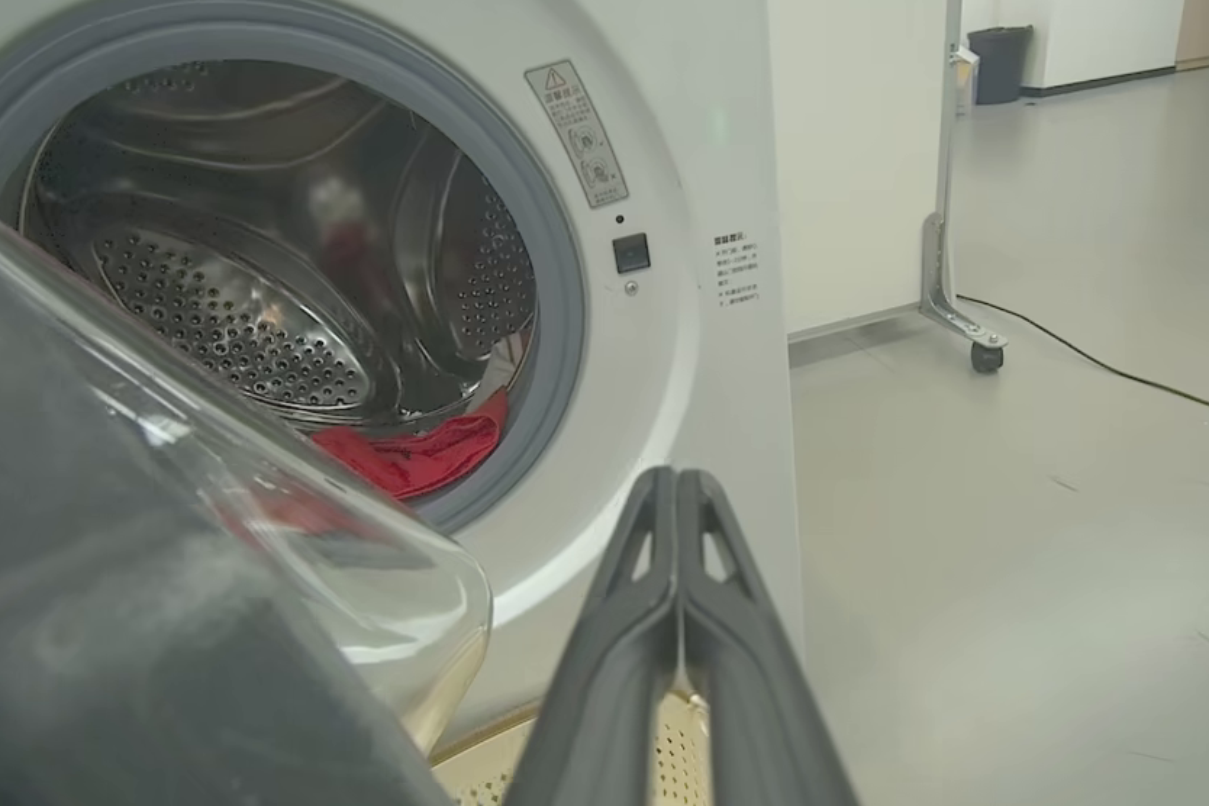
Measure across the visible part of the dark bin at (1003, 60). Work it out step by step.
True size ≈ 23.8 cm
Opposite edges: (999, 28), (1009, 100)
Size in the image = sqrt((1009 - 999)^2 + (100 - 28)^2) = 73 px
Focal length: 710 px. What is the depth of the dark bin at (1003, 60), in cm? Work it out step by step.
Distance = focal length * true size / size in the image = 710 * 23.8 / 73 = 231.5 cm
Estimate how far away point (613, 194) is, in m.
0.379
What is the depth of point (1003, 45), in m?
2.367
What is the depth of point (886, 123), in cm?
103.8
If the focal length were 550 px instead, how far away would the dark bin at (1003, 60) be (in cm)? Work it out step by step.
Distance = focal length * true size / size in the image = 550 * 23.8 / 73 = 179.3 cm
